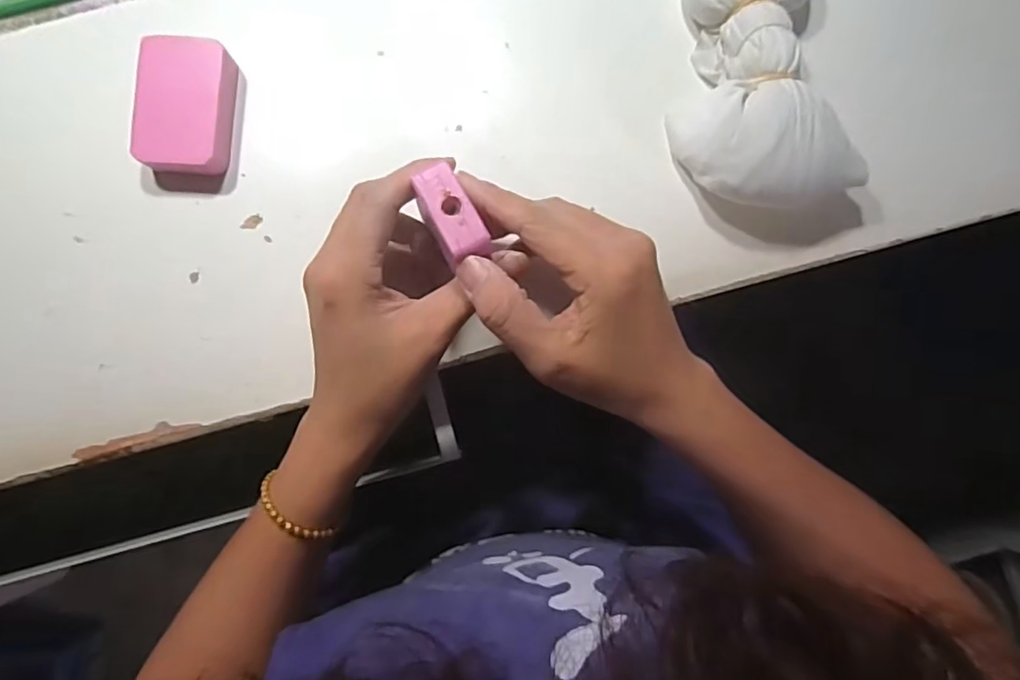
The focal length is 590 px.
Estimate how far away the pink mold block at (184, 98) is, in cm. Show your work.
Edges: (182, 36), (182, 177)
True size: about 7.8 cm
Size in the image = 177 - 36 = 141 px
Depth = focal length * true size / size in the image = 590 * 7.8 / 141 = 32.6 cm
